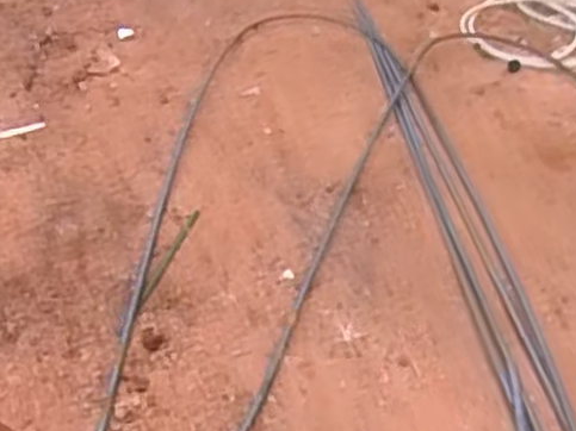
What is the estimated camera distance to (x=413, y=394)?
81.5 centimetres

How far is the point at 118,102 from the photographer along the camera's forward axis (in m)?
1.17

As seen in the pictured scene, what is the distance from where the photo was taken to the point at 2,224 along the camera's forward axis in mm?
910

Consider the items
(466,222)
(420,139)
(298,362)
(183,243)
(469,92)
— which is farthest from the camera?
(469,92)

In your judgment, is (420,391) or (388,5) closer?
(420,391)

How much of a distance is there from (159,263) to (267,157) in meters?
0.24

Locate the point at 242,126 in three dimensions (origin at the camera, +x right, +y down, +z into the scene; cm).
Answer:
(-6.2, -12.0, 112.3)

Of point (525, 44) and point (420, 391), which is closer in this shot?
point (420, 391)

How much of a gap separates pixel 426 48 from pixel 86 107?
56.9 centimetres

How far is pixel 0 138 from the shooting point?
1055mm

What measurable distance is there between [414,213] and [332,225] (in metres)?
0.11

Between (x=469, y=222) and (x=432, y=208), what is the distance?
46 millimetres

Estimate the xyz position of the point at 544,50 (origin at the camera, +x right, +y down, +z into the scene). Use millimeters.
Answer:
(430, -281, 1432)

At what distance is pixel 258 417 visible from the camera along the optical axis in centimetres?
76.0

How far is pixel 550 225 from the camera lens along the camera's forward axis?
1.05 metres

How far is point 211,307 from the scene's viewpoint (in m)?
0.86

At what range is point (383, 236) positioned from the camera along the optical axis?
0.99 m

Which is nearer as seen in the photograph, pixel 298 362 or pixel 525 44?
pixel 298 362

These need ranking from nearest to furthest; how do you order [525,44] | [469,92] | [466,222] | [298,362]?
[298,362], [466,222], [469,92], [525,44]

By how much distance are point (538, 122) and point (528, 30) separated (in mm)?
311

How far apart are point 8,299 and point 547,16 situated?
1133mm

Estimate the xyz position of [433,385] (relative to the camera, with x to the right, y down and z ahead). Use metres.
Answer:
(0.135, 0.157, 0.828)

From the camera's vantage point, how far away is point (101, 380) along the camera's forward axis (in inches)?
29.94
